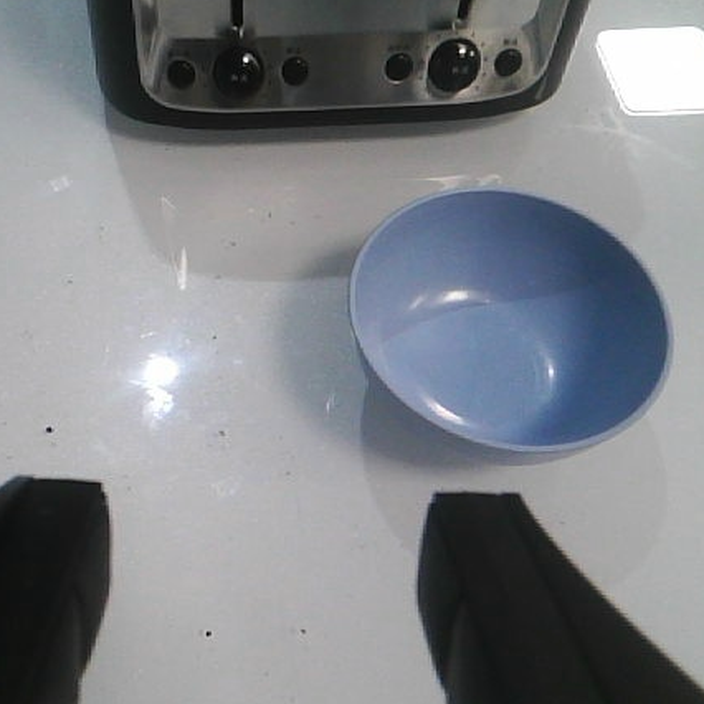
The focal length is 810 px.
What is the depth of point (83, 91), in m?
0.487
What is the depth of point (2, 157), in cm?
45.8
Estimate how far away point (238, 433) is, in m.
0.372
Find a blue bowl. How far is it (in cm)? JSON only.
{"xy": [508, 318], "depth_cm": 39.9}
